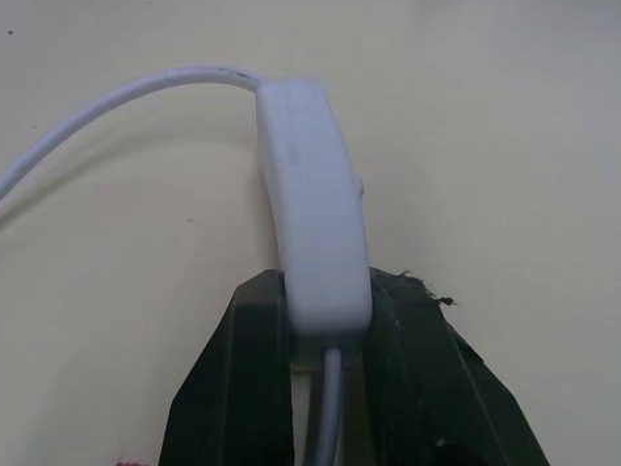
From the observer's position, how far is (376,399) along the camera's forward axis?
80 mm

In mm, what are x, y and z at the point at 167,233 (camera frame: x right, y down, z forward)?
(-35, 0, 125)

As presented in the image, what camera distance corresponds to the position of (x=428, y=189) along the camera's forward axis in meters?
0.132

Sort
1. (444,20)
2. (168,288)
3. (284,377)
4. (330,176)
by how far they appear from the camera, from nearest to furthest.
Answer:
(284,377) < (330,176) < (168,288) < (444,20)

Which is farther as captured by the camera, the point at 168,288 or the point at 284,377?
the point at 168,288

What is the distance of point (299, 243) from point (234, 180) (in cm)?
5.6

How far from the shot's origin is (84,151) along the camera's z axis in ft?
0.466

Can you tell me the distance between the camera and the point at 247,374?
0.216 feet

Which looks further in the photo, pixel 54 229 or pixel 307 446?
pixel 54 229

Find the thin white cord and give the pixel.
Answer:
(40, 147)

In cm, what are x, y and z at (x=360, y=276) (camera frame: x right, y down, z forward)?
(0.8, 0.7, 8.0)

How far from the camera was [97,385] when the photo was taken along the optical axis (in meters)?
0.103

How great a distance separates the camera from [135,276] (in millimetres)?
118

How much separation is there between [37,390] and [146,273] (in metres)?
0.033

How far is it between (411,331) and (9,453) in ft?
0.267

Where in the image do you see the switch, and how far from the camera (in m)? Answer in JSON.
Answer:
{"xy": [311, 209], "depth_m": 0.086}

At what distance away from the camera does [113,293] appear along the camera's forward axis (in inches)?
4.55

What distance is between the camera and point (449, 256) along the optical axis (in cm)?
11.9

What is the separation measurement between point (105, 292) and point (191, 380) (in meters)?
0.057
